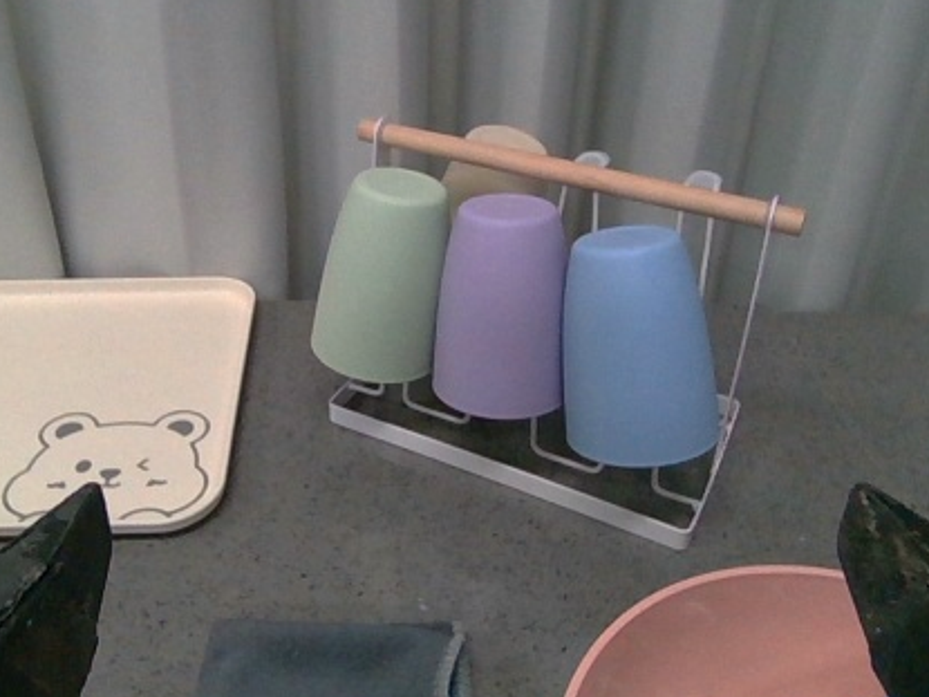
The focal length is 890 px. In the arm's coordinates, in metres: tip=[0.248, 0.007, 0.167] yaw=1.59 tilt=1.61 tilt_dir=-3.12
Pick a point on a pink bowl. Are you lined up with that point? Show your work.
Pink bowl: at (719, 657)
Spot straight below the gripper: below the image
Gap right in the image ~ 0.116 m
Gap up in the image ~ 0.162 m
Image right, in the arm's axes = (cos(yaw), sin(yaw)) = (cos(1.59), sin(1.59)) = (-0.019, 1.000)
Image up, in the arm's axes = (-sin(yaw), cos(yaw)) = (-1.000, -0.019)
Move = gap right * image right + gap up * image up = 0.116 * (-0.019, 1.000) + 0.162 * (-1.000, -0.019) = (-0.164, 0.113) m
Goal = tip + move = (0.248, 0.007) + (-0.164, 0.113) = (0.084, 0.120) m
Length of the move = sqrt((-0.164)**2 + 0.113**2) = 0.199 m
Lined up (within 0.02 m)? 0.199 >= 0.02, so no
